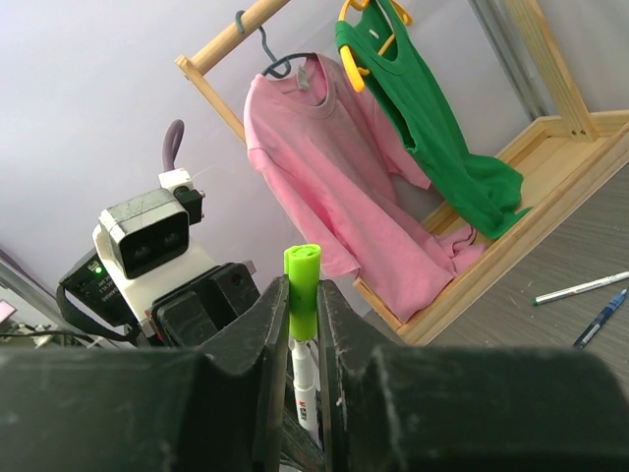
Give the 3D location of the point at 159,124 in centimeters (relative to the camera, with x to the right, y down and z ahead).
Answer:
(-26.7, -20.7, 68.5)

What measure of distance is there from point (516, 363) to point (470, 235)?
0.79m

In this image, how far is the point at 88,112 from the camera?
65.3 centimetres

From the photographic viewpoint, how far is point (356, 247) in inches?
21.71

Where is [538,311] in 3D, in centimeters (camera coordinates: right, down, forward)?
(33.0, 10.2, 55.2)

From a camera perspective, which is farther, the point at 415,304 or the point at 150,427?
the point at 415,304

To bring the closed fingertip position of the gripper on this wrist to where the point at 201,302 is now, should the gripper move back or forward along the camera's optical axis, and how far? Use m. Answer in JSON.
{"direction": "forward", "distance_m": 0.077}

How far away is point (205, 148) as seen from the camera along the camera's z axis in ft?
2.35

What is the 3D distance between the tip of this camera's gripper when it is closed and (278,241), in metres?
0.65

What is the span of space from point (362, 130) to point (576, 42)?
410 millimetres

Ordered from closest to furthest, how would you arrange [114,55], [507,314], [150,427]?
[150,427] < [507,314] < [114,55]

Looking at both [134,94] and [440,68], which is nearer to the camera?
[134,94]

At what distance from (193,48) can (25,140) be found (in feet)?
1.05

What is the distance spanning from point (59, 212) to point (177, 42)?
36.4 centimetres

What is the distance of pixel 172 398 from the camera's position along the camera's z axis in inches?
1.31

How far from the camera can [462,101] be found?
0.82m

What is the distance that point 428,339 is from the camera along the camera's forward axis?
25.21 inches

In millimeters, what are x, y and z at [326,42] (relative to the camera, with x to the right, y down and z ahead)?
(33, -370, 720)

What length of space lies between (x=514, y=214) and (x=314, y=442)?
2.022 feet

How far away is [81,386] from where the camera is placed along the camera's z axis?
0.105ft

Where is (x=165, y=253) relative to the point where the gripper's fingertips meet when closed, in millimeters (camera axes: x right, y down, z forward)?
(-83, -10, 79)

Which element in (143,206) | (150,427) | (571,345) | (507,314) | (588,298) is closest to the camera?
(150,427)

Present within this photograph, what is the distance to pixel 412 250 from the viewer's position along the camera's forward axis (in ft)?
2.00

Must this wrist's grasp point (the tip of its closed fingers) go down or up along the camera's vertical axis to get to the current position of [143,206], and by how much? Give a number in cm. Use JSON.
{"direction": "up", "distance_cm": 3.6}

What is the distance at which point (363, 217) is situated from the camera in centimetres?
57.4

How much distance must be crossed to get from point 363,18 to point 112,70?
424 mm

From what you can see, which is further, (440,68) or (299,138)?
(440,68)
